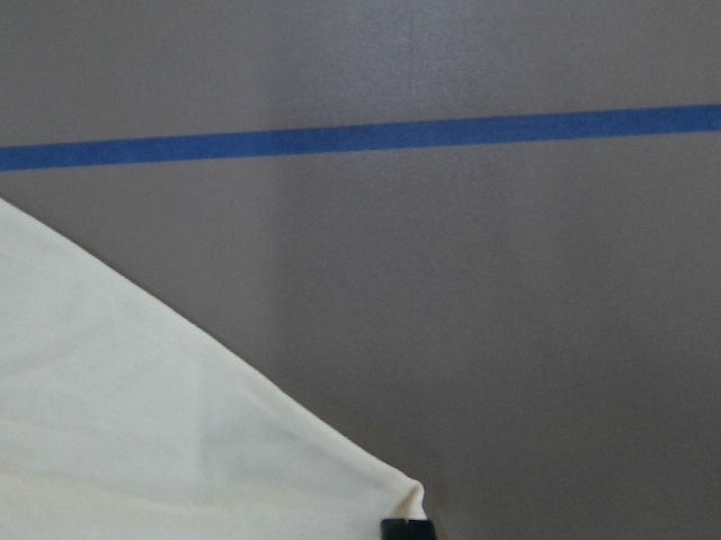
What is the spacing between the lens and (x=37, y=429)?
17.9 centimetres

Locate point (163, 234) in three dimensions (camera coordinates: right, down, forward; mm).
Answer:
(-72, -12, 190)

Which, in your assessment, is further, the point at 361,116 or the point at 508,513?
the point at 361,116

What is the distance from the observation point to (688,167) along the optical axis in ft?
0.590

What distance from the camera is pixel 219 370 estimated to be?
17.8 cm

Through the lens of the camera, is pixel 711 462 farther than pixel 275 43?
No

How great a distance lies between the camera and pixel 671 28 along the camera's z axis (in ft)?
0.620

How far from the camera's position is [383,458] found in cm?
17.0

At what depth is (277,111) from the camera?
7.66 inches

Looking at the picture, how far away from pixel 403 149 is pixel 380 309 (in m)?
0.059

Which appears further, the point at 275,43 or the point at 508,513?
the point at 275,43

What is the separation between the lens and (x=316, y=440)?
0.562 feet

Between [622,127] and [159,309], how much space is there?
176 mm

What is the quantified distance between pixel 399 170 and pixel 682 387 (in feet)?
0.388

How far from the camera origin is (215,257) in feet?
0.612

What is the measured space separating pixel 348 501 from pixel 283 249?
87mm

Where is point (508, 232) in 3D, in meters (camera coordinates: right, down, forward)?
(0.051, -0.012, 0.181)

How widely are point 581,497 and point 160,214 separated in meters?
0.173

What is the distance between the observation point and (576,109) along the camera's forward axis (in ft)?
0.612

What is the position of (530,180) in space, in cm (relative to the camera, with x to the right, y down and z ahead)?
(6.0, -3.1, 18.3)

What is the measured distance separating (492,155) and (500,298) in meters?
0.051
